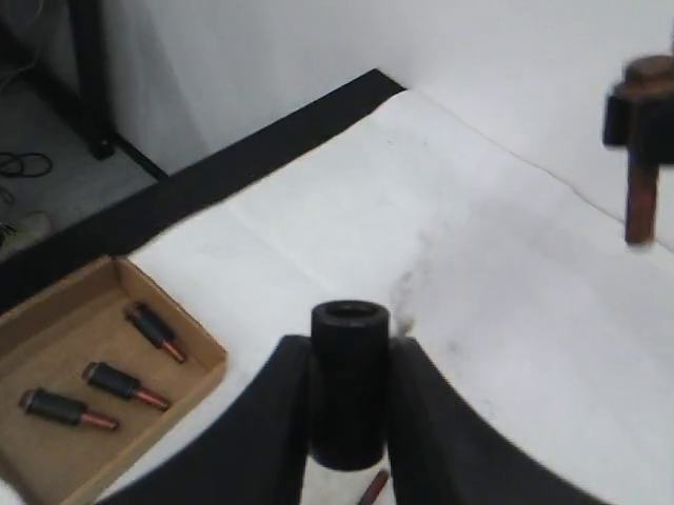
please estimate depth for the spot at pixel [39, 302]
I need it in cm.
45.4 centimeters

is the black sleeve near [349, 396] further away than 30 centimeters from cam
no

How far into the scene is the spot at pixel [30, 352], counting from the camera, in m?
0.442 meters

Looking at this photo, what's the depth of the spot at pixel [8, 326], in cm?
44.1 centimeters

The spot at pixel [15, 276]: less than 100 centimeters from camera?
yes

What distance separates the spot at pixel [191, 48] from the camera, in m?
1.024 meters

